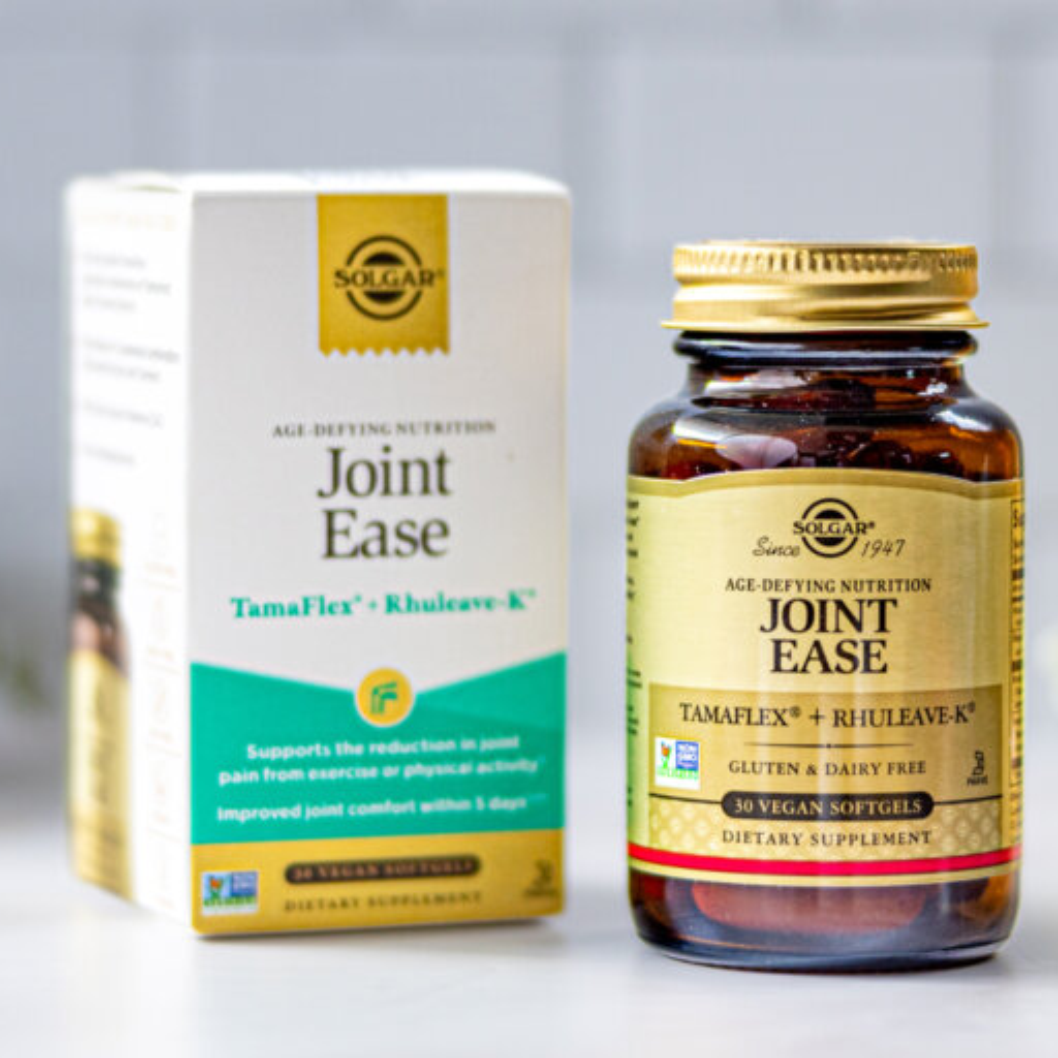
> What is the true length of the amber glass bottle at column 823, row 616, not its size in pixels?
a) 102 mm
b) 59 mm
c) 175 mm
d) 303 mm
a
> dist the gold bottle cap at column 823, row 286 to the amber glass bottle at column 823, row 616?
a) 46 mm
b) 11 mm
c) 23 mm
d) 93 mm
a
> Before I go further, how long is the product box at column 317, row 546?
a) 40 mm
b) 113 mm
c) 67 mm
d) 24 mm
b
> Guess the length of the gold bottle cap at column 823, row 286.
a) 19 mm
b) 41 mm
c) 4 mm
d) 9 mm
b
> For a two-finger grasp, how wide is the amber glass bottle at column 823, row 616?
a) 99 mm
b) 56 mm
b
